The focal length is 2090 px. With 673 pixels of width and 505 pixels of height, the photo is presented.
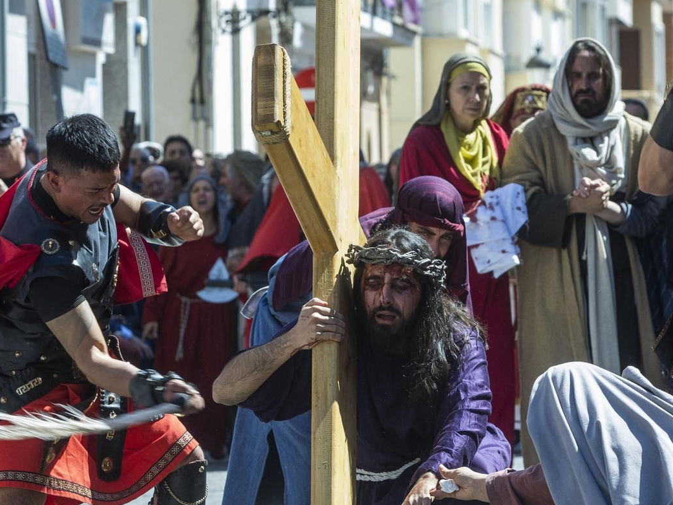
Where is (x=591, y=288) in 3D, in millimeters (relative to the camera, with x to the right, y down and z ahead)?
(1054, 147, 8592)

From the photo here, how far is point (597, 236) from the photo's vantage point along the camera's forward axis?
339 inches

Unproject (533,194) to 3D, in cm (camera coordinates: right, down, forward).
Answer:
(82, -24, 866)

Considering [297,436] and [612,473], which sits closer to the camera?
[612,473]

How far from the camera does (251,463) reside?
7.16 meters

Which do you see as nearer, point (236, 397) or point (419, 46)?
point (236, 397)

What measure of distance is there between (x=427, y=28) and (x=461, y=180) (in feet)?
97.6

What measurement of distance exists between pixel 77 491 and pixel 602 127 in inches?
128

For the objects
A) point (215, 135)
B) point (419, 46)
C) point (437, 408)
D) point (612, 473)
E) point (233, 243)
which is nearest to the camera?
point (612, 473)

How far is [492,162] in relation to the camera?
928 centimetres

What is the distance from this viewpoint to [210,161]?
17263 mm

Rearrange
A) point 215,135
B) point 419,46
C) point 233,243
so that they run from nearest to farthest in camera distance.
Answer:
point 233,243 < point 215,135 < point 419,46

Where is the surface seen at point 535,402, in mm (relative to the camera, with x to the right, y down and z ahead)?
(533, 401, 5570)

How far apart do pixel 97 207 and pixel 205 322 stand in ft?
25.1

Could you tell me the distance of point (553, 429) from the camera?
5.50m

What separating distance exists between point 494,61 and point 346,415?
37850 mm

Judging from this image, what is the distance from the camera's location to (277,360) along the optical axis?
608 centimetres

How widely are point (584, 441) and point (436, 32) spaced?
1311 inches

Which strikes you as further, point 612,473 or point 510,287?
point 510,287

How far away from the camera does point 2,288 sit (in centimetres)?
633

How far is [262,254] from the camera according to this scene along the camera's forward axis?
10403 millimetres

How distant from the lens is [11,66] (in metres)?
20.2

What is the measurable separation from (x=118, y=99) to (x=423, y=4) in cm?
1477
